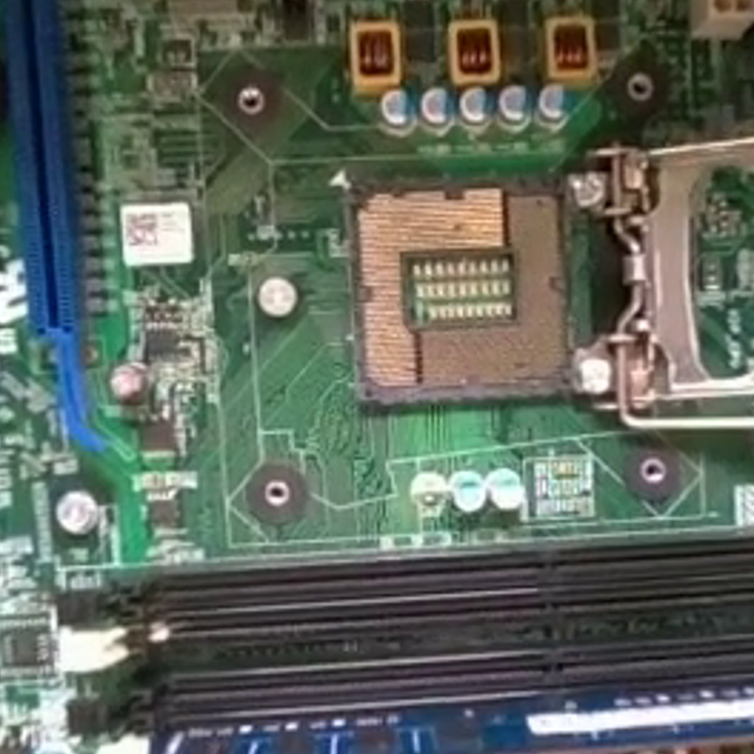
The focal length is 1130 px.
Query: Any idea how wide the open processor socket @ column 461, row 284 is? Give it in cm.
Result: 4.1 centimetres
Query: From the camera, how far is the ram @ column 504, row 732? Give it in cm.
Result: 21.1 centimetres
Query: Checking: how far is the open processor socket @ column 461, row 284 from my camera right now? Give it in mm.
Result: 220 millimetres
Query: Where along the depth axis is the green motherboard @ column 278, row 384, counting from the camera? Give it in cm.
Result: 22.1 centimetres
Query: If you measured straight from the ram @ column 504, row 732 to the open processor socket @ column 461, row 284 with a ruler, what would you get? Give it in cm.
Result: 8.6 centimetres
